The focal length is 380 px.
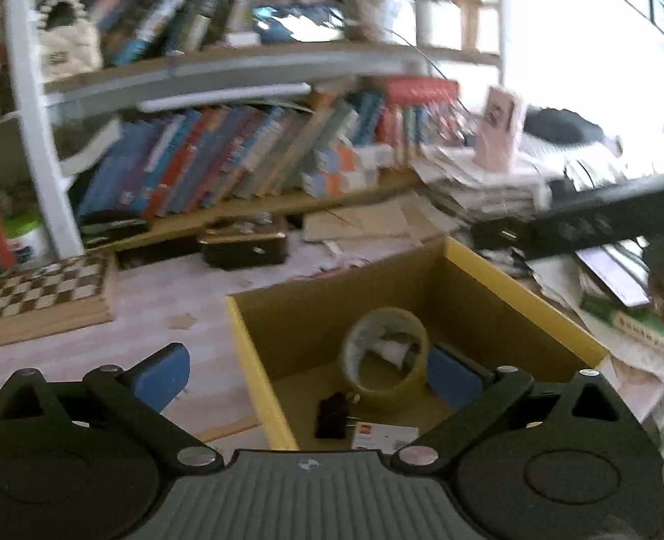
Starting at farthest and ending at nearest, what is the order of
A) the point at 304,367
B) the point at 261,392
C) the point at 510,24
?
1. the point at 510,24
2. the point at 304,367
3. the point at 261,392

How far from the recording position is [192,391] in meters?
0.36

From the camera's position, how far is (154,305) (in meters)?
0.48

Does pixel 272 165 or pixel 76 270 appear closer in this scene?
pixel 76 270

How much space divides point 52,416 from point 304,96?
70.9 cm

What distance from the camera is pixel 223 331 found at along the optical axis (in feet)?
1.45

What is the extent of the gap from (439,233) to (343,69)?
427 mm

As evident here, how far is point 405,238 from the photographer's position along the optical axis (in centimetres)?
62.9

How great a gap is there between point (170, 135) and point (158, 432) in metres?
0.63

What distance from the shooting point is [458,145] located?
0.79m

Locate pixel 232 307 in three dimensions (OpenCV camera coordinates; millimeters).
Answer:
(-79, 30, 290)

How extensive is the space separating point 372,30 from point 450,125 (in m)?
0.30

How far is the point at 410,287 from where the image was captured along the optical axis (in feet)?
1.28

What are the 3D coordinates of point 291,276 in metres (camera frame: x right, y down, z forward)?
(-0.059, 0.009, 0.546)

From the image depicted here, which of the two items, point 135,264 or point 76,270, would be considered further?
point 135,264

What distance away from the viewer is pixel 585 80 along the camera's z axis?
50.31 inches

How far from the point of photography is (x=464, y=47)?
71.5 cm

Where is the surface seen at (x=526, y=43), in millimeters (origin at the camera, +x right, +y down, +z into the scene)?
(737, -820, 1070)

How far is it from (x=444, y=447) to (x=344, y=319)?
12.09 inches

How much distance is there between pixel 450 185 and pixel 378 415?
0.48 meters

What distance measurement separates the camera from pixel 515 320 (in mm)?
313

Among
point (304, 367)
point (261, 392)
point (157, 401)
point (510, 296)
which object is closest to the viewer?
point (157, 401)

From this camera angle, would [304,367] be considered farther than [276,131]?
No
